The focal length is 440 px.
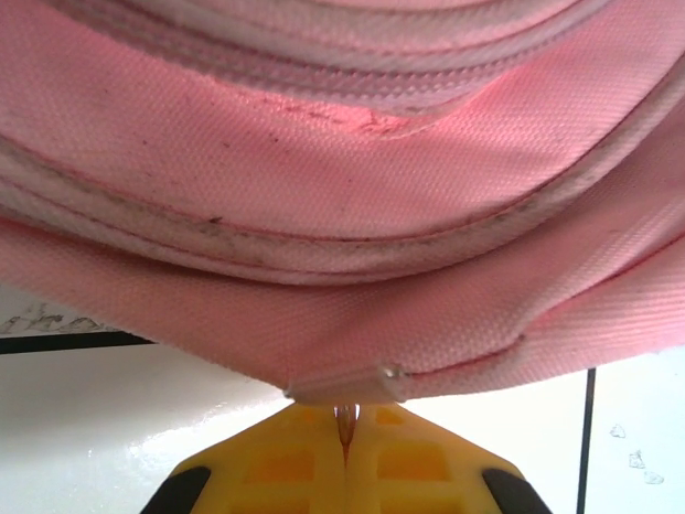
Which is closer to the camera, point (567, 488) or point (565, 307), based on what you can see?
point (565, 307)

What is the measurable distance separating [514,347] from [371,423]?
30 millimetres

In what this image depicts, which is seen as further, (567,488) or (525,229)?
(567,488)

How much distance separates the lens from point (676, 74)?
0.075m

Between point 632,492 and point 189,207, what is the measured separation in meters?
0.204

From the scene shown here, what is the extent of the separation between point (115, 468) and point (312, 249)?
0.091 meters

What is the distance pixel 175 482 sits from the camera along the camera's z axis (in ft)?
0.199

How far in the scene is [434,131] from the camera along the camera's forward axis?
0.230 ft

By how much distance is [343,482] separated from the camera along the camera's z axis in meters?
0.061

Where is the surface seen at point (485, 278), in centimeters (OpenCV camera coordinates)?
(2.3, 0.3, 7.0)

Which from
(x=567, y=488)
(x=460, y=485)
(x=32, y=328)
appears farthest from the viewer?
(x=567, y=488)

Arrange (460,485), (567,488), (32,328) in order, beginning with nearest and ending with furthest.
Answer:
(460,485) < (32,328) < (567,488)

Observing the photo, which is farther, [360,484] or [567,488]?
[567,488]

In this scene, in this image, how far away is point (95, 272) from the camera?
64 mm

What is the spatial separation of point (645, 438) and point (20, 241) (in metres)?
0.214

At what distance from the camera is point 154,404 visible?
0.374 feet

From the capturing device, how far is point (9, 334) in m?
0.102

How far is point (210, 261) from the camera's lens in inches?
2.57

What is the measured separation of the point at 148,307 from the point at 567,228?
0.068 meters

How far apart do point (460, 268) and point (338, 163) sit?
0.088 feet

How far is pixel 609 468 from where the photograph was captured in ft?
0.550

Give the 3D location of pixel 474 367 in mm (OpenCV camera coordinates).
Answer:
(19, 16, 63)

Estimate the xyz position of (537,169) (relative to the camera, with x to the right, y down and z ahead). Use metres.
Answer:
(0.033, -0.015, 0.073)
